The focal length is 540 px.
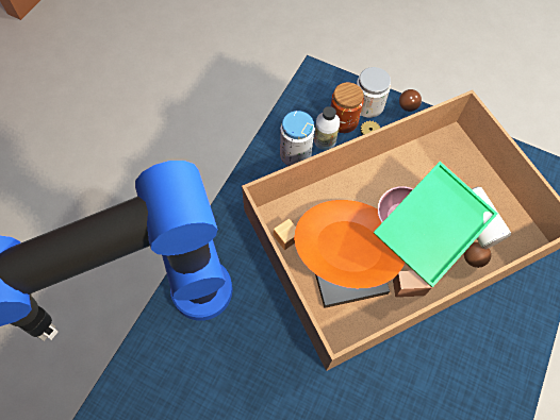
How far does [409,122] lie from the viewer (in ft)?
4.05

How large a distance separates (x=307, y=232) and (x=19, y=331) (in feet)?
3.75

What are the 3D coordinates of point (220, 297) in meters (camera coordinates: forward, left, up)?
(1.119, 0.122, -0.181)

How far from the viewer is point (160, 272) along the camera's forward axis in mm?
1861

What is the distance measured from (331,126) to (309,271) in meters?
0.34

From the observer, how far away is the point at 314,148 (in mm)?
1321

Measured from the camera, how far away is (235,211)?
1243 millimetres

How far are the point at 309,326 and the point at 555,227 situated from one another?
0.59 meters

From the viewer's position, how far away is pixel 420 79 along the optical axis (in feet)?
7.37

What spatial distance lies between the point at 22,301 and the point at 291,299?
1.754ft

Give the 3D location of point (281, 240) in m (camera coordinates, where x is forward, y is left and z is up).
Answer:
(1.174, -0.004, -0.067)

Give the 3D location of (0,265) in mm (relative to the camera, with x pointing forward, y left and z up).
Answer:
(768, 396, -78)

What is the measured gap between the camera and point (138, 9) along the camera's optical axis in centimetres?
239.6

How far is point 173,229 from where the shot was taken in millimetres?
730

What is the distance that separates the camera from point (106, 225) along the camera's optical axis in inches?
29.96

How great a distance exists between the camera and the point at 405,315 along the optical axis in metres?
1.14
